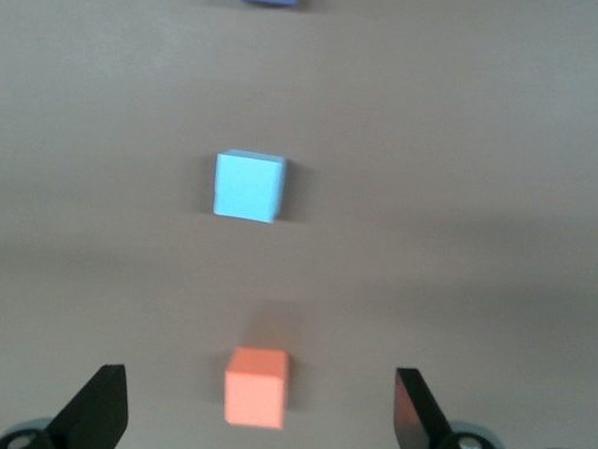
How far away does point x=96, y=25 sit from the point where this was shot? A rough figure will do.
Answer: 479 millimetres.
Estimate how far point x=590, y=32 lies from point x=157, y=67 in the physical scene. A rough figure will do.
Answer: 445 millimetres.
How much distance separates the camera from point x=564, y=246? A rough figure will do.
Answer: 501 millimetres.
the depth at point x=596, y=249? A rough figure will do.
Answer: 499 millimetres.
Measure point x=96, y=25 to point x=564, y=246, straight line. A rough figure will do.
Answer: 562 millimetres.
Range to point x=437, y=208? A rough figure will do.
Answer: 501 millimetres.
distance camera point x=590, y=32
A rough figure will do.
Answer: 447 millimetres.
